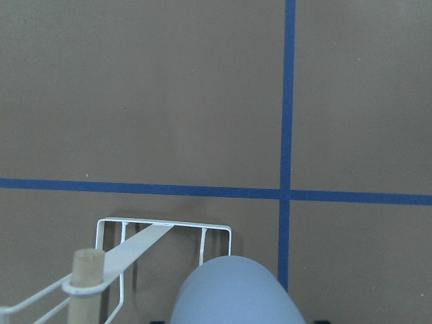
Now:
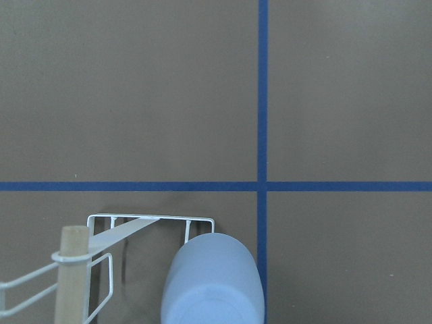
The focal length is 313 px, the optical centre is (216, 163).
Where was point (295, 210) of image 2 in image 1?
[321, 221]
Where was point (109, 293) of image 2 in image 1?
[119, 303]
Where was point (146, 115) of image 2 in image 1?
[162, 112]
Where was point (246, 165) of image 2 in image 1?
[269, 171]
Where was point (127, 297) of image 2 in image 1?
[138, 305]
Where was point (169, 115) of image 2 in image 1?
[186, 113]
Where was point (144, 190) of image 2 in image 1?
[158, 194]
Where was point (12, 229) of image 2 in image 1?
[20, 229]
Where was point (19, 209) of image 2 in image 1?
[27, 208]
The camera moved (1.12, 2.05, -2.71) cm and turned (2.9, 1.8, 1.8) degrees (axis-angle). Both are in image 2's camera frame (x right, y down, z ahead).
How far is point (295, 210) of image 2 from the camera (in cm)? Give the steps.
Match in image 1: (321, 221)
Lens distortion: small
Corrected for the turn = (321, 221) rotated by (-2.9, -1.8, -1.8) degrees = (313, 234)
Parallax in y = 234 - 210 = 24 px
Pixels from centre = 234 - 163 = 71 px
Depth = (focal length * move down - pixels from centre * move ahead) / parallax = (313 * 2.05 - 71 * (-2.71)) / 24 = (641.65 - (-192.41)) / 24 = 834.06 / 24 = 34.8 cm
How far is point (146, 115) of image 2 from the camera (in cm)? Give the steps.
Match in image 1: (162, 112)
Lens distortion: small
Corrected for the turn = (162, 112) rotated by (-2.9, -1.8, -1.8) degrees = (151, 130)
Parallax in y = 130 - 115 = 15 px
Pixels from centre = 130 - 163 = -33 px
Depth = (focal length * move down - pixels from centre * move ahead) / parallax = (313 * 2.05 - (-33) * (-2.71)) / 15 = (641.65 - 89.43) / 15 = 552.22 / 15 = 36.8 cm
